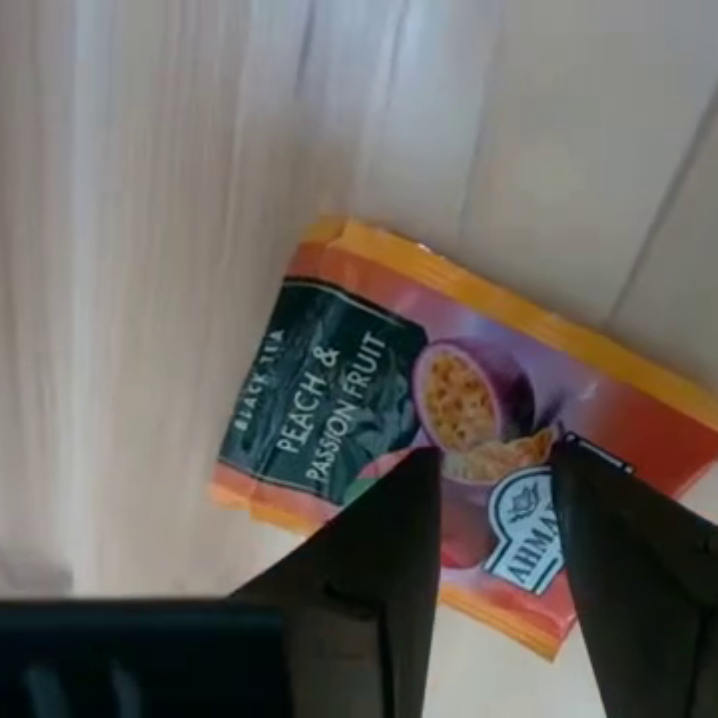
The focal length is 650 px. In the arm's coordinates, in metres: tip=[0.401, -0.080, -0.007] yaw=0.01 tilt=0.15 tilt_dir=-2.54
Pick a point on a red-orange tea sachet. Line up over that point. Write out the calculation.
Red-orange tea sachet: at (461, 449)
Spot straight below the gripper: (504, 477)
Error right in the image ≈ -0.007 m
Error up in the image ≈ 0.009 m
Image right, in the arm's axes = (cos(yaw), sin(yaw)) = (cos(0.01), sin(0.01)) = (1.000, 0.010)
Image up, in the arm's axes = (-sin(yaw), cos(yaw)) = (-0.010, 1.000)
Move = error right × image right + error up × image up = -0.007 × (1.000, 0.010) + 0.009 × (-0.010, 1.000) = (-0.007, 0.009) m
Goal = tip + move = (0.401, -0.080) + (-0.007, 0.009) = (0.394, -0.071) m
Distance to move = √((-0.007)² + 0.009²) = 0.011 m
Lined up already (within 0.02 m)? 0.011 < 0.02, so yes
